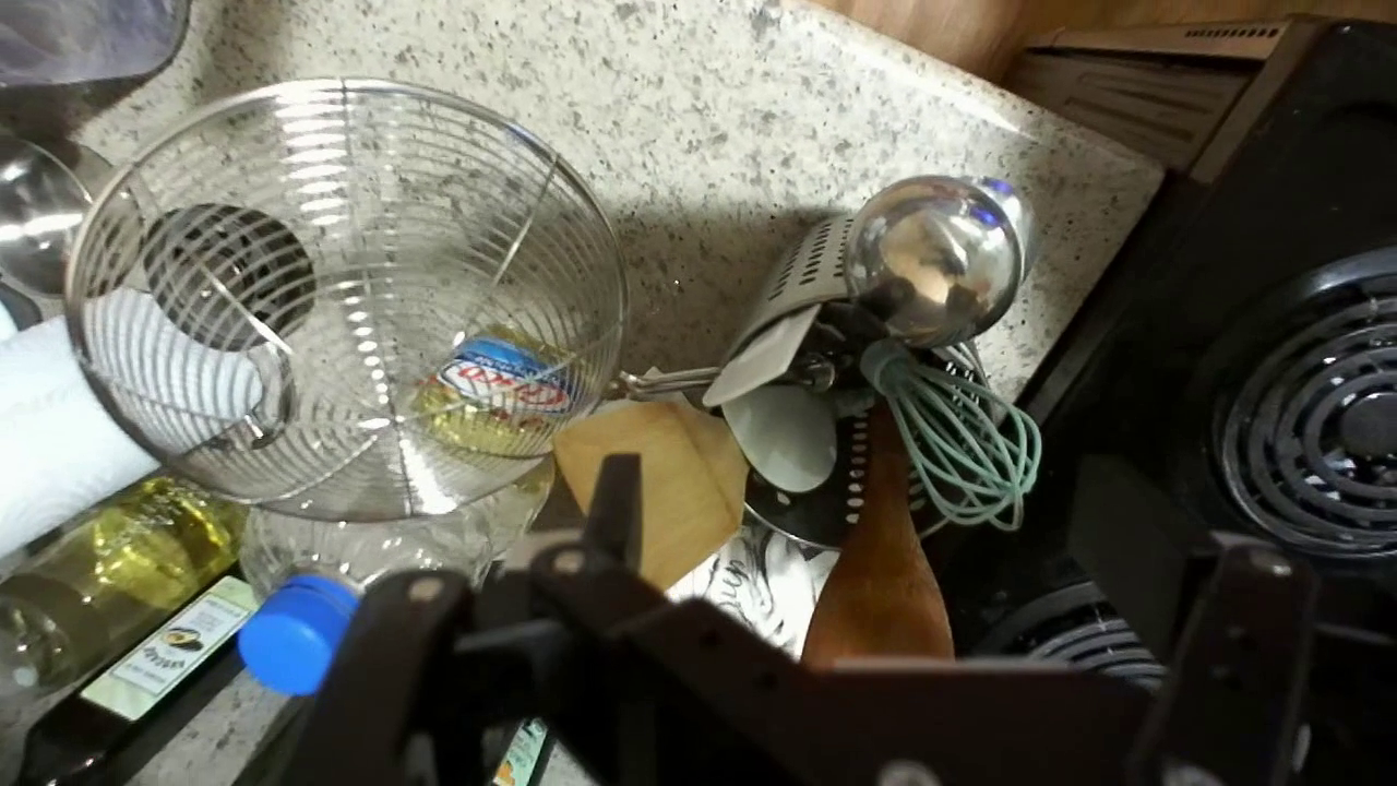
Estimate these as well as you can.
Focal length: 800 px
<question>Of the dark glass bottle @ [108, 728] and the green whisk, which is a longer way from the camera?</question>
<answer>dark glass bottle</answer>
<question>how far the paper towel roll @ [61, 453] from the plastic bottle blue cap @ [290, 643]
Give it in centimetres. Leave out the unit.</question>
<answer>25.7</answer>
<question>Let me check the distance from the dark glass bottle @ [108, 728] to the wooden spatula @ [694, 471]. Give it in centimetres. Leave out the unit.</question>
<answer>47.0</answer>
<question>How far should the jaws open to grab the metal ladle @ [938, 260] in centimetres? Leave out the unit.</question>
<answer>6.1</answer>
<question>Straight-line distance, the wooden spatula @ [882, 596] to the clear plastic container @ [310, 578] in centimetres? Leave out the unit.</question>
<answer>23.1</answer>
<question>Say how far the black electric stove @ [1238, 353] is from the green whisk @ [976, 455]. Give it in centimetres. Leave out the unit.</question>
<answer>22.1</answer>
